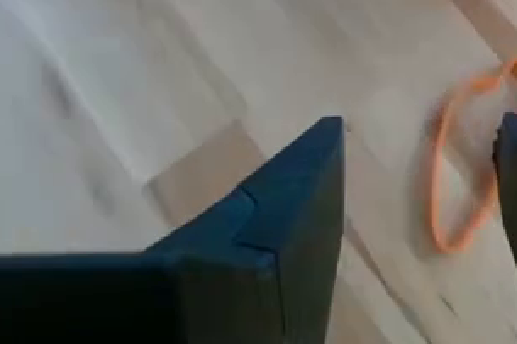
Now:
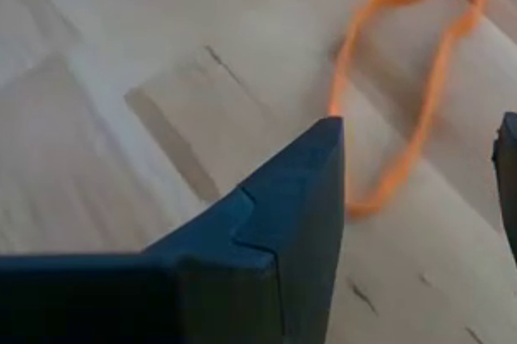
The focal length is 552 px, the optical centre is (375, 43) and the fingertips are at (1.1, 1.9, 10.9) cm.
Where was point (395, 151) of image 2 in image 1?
[472, 208]
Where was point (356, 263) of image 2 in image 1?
[443, 285]
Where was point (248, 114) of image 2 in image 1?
[374, 173]
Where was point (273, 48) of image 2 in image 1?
[390, 124]
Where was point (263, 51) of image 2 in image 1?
[383, 126]
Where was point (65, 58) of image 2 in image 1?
[241, 123]
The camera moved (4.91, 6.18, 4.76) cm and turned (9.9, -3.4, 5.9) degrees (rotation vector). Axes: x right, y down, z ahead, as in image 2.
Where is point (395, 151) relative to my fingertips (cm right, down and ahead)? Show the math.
Same point in image 1: (472, 208)
Lens distortion: small
Without the rotation = (472, 208) rotated by (-9.9, 3.4, -5.9) degrees = (537, 308)
Disparity in y = 308 - 151 = 157 px
Pixels from centre = 308 - 43 = 265 px
Depth = (focal length * move down - pixels from centre * move ahead) / disparity = (552 * 6.18 - 265 * 4.76) / 157 = (3411.36 - 1261.4) / 157 = 2149.96 / 157 = 13.7 cm
Right of the camera = (x - centre x) * depth / focal length = (395 - 375) * 13.7 / 552 = 0.5 cm
Down from the camera = (y - centre y) * depth / focal length = (151 - 43) * 13.7 / 552 = 2.7 cm
From the fingertips = (right, down, depth) - fingertips = (0.5, 2.7, 13.7) - (1.1, 1.9, 10.9) = (-0.6, 0.8, 2.8) cm
If I closed now, would that point be between the fingertips? no
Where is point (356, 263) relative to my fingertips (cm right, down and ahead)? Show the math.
Same point in image 1: (443, 285)
Lens distortion: small
Without the rotation = (443, 285) rotated by (-9.9, 3.4, -5.9) degrees = (518, 401)
Disparity in x = 518 - 356 = 162 px
Pixels from centre = 518 - 375 = 143 px
Depth = (focal length * move right - pixels from centre * move ahead) / disparity = (552 * 4.91 - 143 * 4.76) / 162 = (2710.32 - 680.68) / 162 = 2029.64 / 162 = 12.5 cm
Right of the camera = (x - centre x) * depth / focal length = (356 - 375) * 12.5 / 552 = -0.4 cm
Down from the camera = (y - centre y) * depth / focal length = (263 - 43) * 12.5 / 552 = 5.0 cm
From the fingertips = (right, down, depth) - fingertips = (-0.4, 5.0, 12.5) - (1.1, 1.9, 10.9) = (-1.5, 3.1, 1.6) cm
If I closed now, would that point be between the fingertips? no
